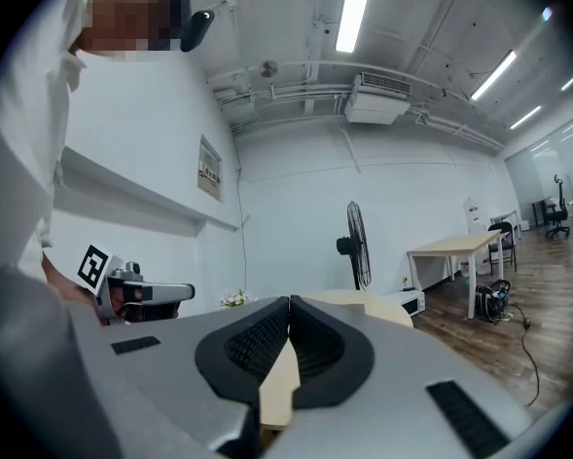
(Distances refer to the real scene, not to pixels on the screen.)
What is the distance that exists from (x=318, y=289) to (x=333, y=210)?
3.499 feet

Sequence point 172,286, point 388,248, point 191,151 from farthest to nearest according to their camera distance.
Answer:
point 388,248, point 191,151, point 172,286

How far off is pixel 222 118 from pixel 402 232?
3071mm

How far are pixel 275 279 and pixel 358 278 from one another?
101.8cm

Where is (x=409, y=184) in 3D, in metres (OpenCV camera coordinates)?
(2.000, -0.729, 1.915)

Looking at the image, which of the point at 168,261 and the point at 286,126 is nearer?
the point at 168,261

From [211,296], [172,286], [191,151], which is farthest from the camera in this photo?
[211,296]

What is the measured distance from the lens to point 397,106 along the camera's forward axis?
1517mm

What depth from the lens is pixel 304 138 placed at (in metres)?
2.145

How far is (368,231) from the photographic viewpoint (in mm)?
1856

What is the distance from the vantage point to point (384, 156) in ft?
6.623

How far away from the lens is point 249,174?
2.106 meters

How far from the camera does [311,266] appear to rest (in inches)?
72.80

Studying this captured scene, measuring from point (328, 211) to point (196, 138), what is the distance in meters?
1.725

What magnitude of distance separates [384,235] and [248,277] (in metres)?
1.952

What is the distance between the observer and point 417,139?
2.036 meters

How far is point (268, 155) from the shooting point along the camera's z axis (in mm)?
2137

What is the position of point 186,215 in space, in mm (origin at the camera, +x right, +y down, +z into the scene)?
(-828, -109, 1093)

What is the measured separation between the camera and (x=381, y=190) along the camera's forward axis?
6.340 ft

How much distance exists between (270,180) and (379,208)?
5.374 feet

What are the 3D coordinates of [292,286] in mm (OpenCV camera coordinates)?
(71, 723, 1822)

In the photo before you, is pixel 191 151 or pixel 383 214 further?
pixel 383 214
